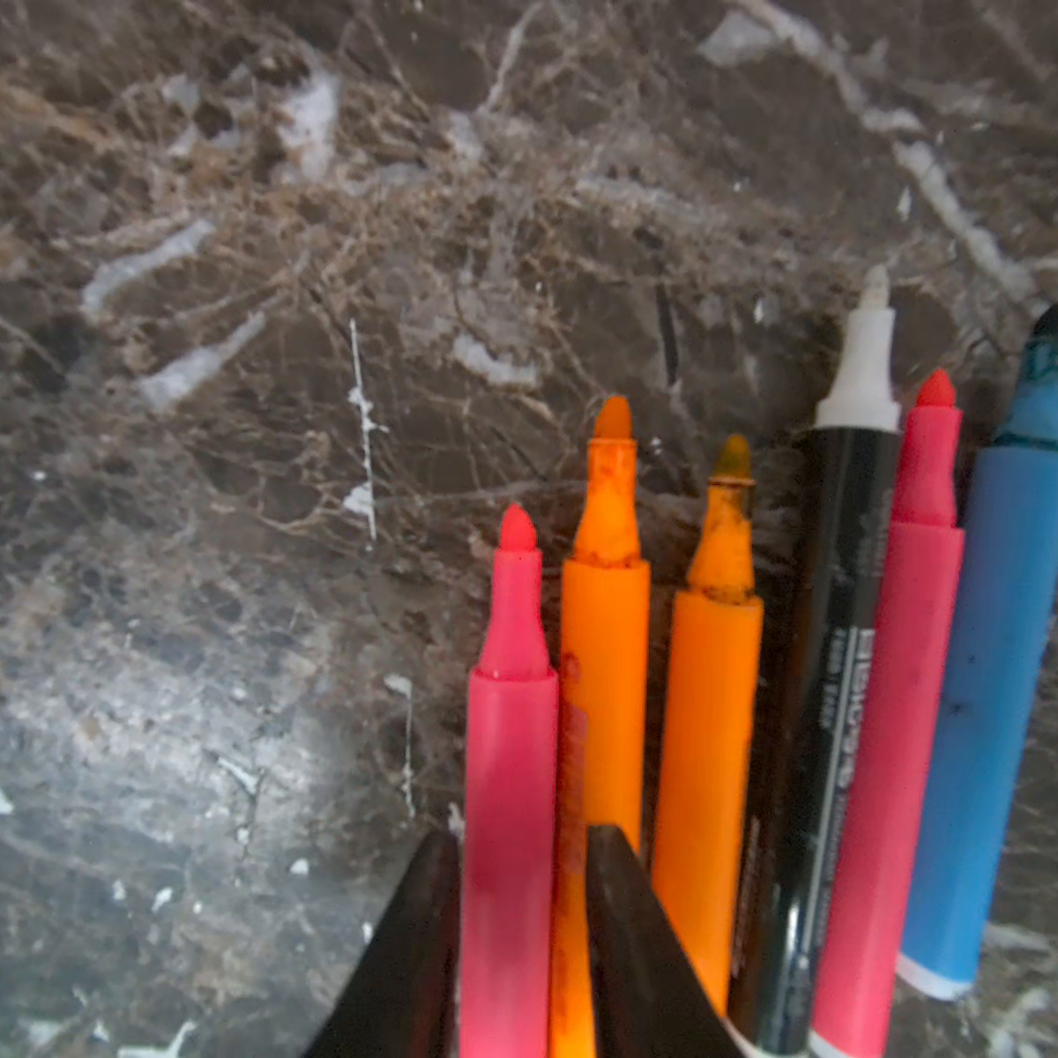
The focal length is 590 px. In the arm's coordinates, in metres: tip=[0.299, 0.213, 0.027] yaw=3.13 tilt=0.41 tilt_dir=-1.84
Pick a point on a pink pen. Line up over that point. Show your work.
Pink pen: at (506, 732)
Going straight down, the gripper lands at: (524, 863)
Gap right in the picture ≈ -0.003 m
Gap up in the picture ≈ 0.020 m
Picture right, in the arm's axes = (cos(yaw), sin(yaw)) = (cos(3.13), sin(3.13)) = (-1.000, 0.012)
Picture up, in the arm's axes = (-sin(yaw), cos(yaw)) = (-0.012, -1.000)
Move = gap right × picture right + gap up × picture up = -0.003 × (-1.000, 0.012) + 0.020 × (-0.012, -1.000) = (0.003, -0.020) m
Target = tip + move = (0.299, 0.213) + (0.003, -0.020) = (0.302, 0.193) m
Distance to move = √(0.003² + (-0.020)²) = 0.02022 m
Lined up before moving (within 0.02 m)? 0.02022 ≥ 0.02, so no
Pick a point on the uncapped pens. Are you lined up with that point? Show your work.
Uncapped pens: at (823, 687)
Going straight down, the gripper lands at: (524, 863)
Gap right in the picture ≈ 0.052 m
Gap up in the picture ≈ 0.025 m
Picture right, in the arm's axes = (cos(yaw), sin(yaw)) = (cos(3.13), sin(3.13)) = (-1.000, 0.012)
Picture up, in the arm's axes = (-sin(yaw), cos(yaw)) = (-0.012, -1.000)
Move = gap right × picture right + gap up × picture up = 0.052 × (-1.000, 0.012) + 0.025 × (-0.012, -1.000) = (-0.052, -0.024) m
Target = tip + move = (0.299, 0.213) + (-0.052, -0.024) = (0.247, 0.189) m
Distance to move = √((-0.052)² + (-0.024)²) = 0.057 m
Lined up (within 0.02 m)? 0.057 ≥ 0.02, so no
